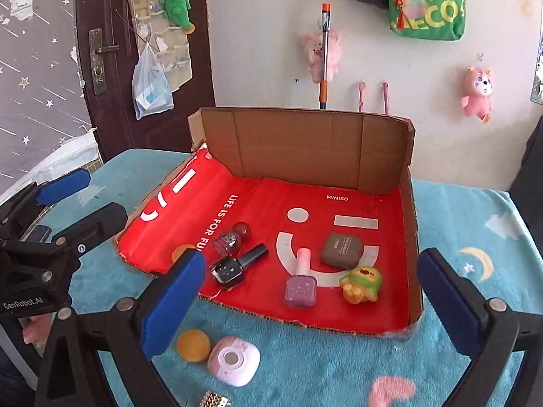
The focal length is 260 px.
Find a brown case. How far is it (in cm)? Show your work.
Pixel: (343, 249)
Edge pixels: (323, 246), (361, 256)
Apparent size = √((361 − 323)² + (256 − 246)²) = 39 px
True size ≈ 4.8 cm
Depth = focal length × true size / apparent size = 260 × 4.8 / 39 = 32.0 cm
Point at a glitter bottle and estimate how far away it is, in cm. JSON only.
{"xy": [231, 237], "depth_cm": 30.9}
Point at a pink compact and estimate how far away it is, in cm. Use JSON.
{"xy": [233, 361], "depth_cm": 18.2}
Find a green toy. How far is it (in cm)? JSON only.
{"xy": [362, 284], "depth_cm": 24.3}
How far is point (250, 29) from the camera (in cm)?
115.1
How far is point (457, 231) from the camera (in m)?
0.346
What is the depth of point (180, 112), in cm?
117.4
